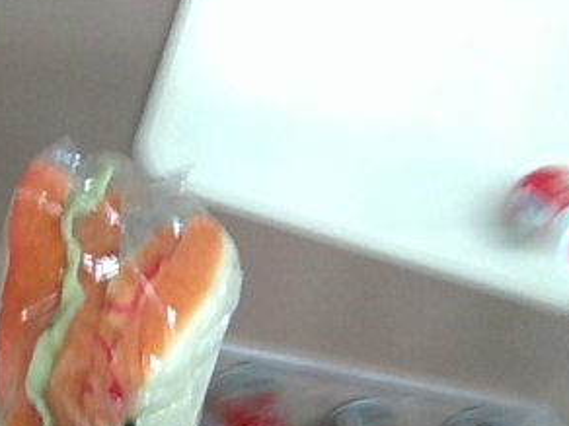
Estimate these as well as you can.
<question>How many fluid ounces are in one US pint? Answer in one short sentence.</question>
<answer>There are 16 US fluid ounces in one US pint.</answer>
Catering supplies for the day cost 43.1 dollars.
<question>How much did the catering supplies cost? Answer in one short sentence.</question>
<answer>The catering supplies cost 43.1 dollars.</answer>
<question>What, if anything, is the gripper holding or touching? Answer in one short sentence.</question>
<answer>I can't tell, because the gripper's fingers aren't clearly visible.</answer>
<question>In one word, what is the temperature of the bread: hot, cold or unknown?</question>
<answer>Unknown</answer>
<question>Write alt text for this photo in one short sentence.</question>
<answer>A filled bread roll in clear plastic wrap sits near a pale tray on a brownish surface.</answer>
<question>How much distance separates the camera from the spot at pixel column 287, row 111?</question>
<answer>Roughly 53.9 cm.</answer>
